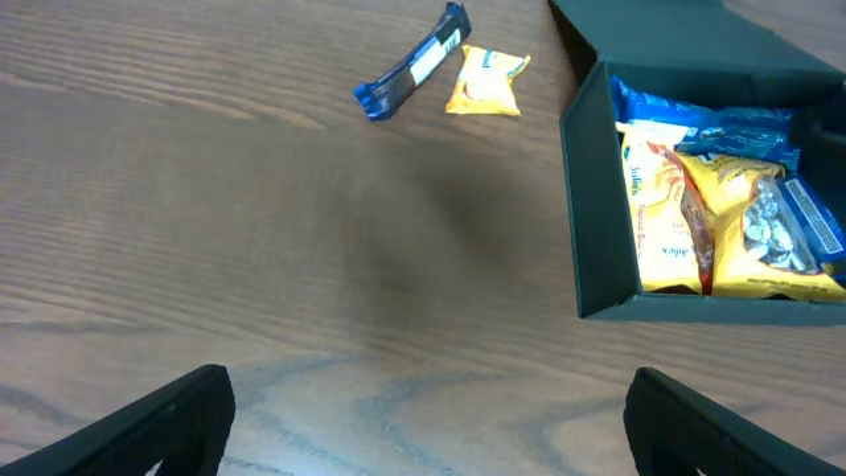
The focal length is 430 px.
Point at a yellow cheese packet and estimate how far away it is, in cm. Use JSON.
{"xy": [483, 94], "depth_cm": 36.4}
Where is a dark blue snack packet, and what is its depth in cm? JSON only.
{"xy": [380, 94], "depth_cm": 35.4}
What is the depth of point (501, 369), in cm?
31.1
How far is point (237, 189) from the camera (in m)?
0.34
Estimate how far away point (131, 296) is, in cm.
30.6
